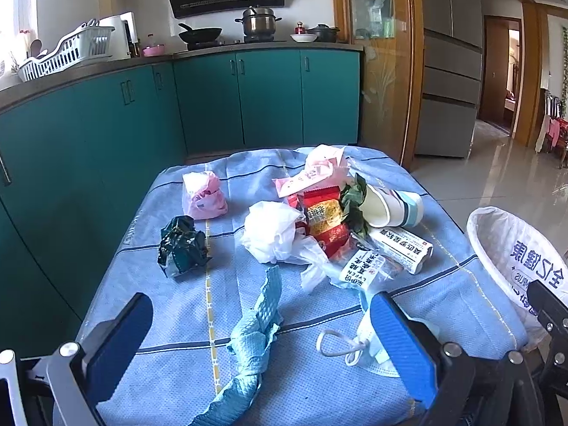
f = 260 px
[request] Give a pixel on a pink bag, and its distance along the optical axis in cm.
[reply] (203,196), 37.0 centimetres
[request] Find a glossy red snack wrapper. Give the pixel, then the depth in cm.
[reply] (325,219), 31.8 centimetres
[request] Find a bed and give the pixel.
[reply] not in this picture
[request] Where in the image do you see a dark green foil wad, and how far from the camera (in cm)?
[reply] (182,247), 27.8 centimetres
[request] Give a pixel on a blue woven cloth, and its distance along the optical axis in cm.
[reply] (314,382), 18.9 centimetres
